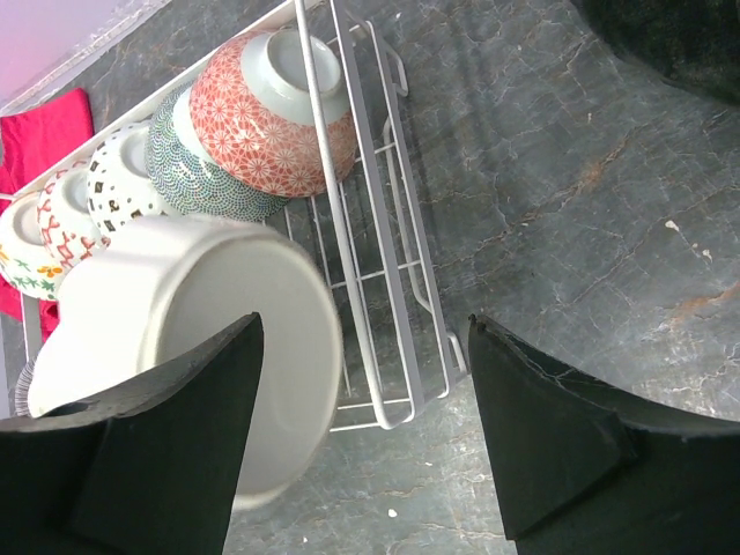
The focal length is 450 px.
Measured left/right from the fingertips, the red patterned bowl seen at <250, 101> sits 65 mm left.
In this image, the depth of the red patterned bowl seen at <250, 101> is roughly 254 mm.
